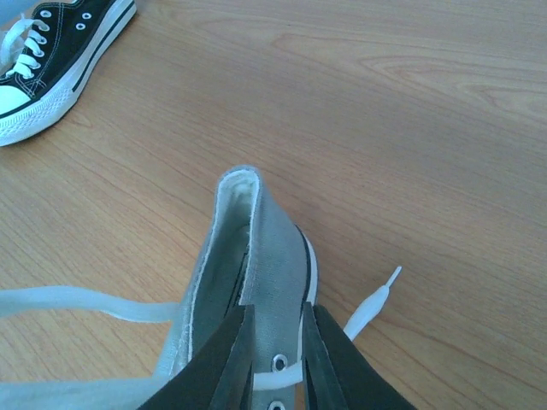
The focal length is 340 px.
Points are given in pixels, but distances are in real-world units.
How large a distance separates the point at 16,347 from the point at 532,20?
457mm

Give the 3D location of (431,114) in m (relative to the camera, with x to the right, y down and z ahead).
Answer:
(0.116, -0.066, 0.246)

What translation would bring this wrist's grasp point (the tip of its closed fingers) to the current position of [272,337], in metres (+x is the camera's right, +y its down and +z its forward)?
(-0.002, 0.022, 0.044)

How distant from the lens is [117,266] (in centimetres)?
23.2

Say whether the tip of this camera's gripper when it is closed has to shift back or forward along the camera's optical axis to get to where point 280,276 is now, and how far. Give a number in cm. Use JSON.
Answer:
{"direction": "forward", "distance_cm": 5.7}

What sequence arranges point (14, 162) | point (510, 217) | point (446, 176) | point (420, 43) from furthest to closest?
1. point (14, 162)
2. point (420, 43)
3. point (446, 176)
4. point (510, 217)

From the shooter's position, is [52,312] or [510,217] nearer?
[510,217]

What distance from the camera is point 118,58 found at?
371mm

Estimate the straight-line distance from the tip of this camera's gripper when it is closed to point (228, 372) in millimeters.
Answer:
39

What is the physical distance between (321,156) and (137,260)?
15.0cm

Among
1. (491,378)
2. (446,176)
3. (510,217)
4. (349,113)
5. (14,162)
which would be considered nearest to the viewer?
(491,378)

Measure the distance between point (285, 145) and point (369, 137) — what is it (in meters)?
0.063

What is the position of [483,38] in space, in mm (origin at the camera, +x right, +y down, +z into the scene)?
(175, -138, 276)

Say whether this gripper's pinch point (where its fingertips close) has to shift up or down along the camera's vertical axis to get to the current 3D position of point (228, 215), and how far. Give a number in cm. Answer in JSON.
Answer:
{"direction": "up", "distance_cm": 2.8}

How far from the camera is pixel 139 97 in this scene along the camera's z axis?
32.6 centimetres

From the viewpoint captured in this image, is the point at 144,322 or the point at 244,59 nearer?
the point at 144,322

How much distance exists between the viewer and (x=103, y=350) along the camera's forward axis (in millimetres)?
202

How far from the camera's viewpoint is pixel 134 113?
12.41 inches

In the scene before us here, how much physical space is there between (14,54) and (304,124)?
304 mm

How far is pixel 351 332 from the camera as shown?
18.0 centimetres

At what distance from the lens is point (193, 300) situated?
5.58 inches

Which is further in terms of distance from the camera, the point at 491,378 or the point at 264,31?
the point at 264,31

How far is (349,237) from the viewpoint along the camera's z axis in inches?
8.28

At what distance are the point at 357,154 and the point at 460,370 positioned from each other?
0.475 ft

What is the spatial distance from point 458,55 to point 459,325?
216 millimetres

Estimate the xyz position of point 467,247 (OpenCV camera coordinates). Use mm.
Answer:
(112, 25, 193)

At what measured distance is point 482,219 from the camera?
199 mm
